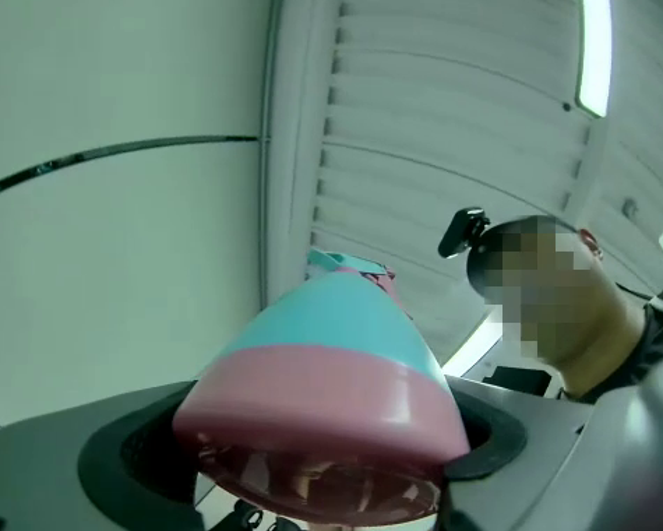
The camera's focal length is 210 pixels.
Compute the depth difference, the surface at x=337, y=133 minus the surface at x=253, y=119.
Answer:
About 0.30 metres
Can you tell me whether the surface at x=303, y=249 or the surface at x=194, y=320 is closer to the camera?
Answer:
The surface at x=194, y=320
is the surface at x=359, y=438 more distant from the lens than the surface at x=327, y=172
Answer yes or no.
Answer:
No
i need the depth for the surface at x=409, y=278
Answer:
About 1.81 metres
